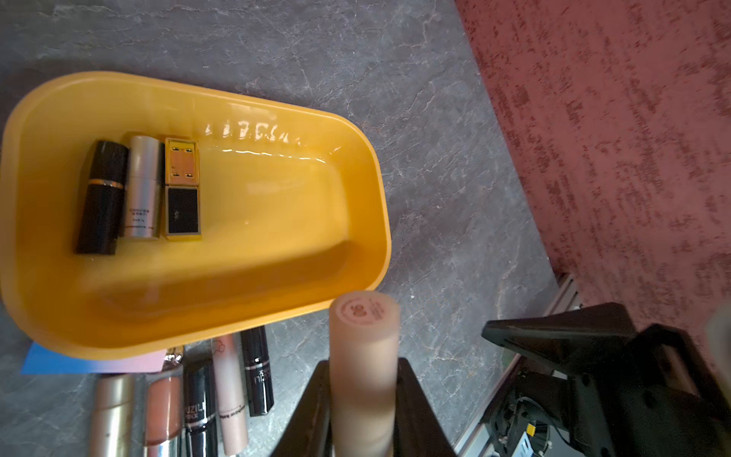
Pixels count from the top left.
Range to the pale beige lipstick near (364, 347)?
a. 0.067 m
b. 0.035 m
a. 0.067 m
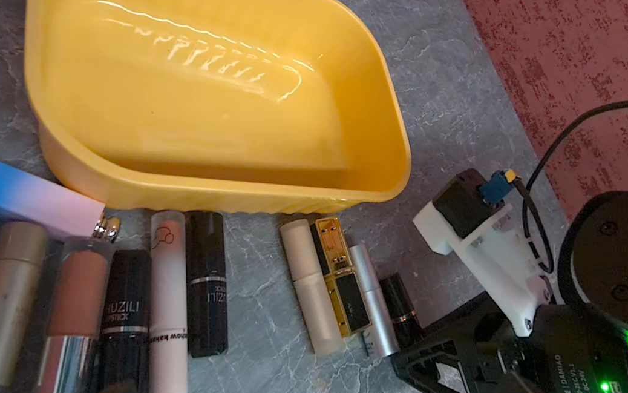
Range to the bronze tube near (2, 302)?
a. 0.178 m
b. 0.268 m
a. 0.178 m
